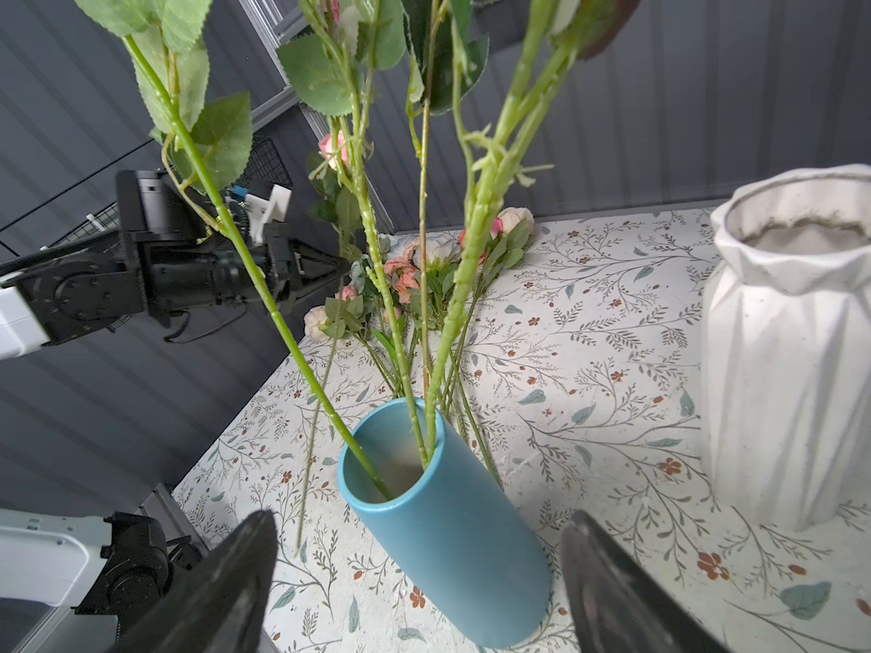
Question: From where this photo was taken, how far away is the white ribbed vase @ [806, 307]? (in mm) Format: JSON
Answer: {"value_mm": 167}

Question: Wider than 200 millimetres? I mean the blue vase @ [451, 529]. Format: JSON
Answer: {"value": false}

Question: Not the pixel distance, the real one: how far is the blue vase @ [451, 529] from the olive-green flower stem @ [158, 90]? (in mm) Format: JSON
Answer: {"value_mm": 248}

